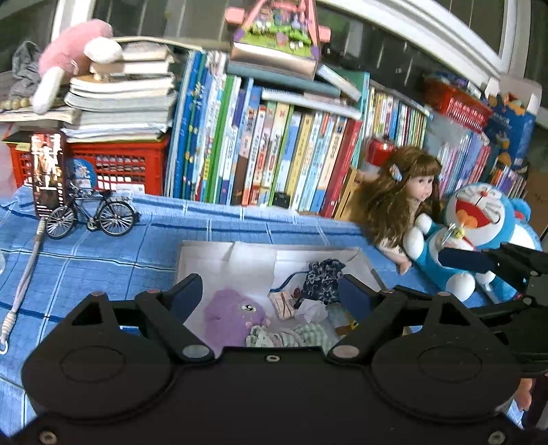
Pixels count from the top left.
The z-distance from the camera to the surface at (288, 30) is 0.413 meters.
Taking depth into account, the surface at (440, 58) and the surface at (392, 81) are 0.294 meters apart.
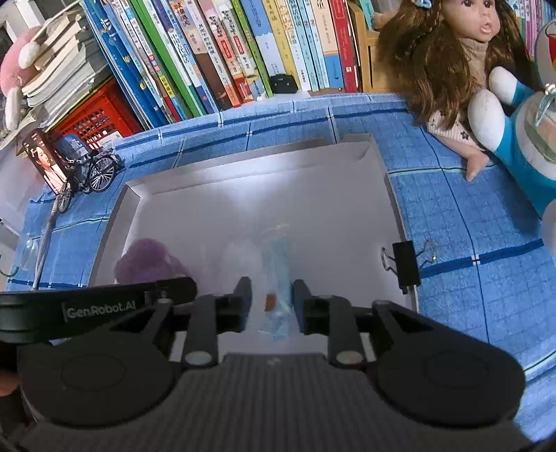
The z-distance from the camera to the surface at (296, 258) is 0.210 meters.
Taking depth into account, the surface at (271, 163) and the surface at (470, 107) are 0.221 meters apart.
